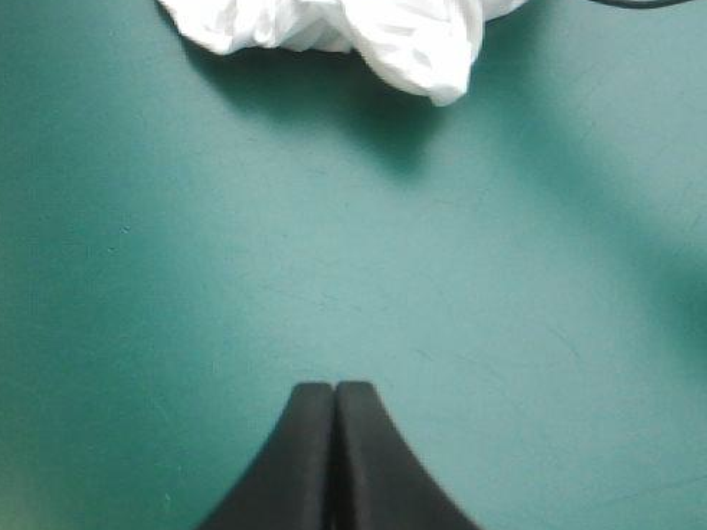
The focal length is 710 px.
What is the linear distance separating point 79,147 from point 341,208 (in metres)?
0.15

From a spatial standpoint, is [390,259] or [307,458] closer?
[307,458]

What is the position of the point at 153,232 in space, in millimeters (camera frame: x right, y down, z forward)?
(-112, -18, 395)

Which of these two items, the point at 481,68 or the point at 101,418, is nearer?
the point at 101,418

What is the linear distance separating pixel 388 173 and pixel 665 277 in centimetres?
16.7

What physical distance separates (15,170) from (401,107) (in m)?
0.23

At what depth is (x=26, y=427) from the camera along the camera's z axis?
0.36 metres

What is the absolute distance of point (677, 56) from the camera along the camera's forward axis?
454 mm

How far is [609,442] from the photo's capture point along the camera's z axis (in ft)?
1.25

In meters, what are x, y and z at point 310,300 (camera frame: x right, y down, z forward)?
(-0.024, 0.019, 0.390)

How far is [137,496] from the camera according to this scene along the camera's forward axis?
1.161 feet

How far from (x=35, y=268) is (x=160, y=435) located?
0.12 meters

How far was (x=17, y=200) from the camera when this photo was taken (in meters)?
0.39

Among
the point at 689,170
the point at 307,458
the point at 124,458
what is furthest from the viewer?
the point at 689,170

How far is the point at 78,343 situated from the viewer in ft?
1.23

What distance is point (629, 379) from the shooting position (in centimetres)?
39.0

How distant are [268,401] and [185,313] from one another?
0.07 m

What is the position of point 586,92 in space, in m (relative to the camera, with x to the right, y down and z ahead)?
(0.143, -0.106, 0.442)

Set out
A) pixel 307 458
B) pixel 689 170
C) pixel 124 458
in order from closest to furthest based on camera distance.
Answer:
pixel 307 458
pixel 124 458
pixel 689 170

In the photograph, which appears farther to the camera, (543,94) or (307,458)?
(543,94)

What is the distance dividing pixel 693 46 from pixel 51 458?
1.462 feet

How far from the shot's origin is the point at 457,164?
1.381 feet

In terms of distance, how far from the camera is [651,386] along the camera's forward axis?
1.279 feet
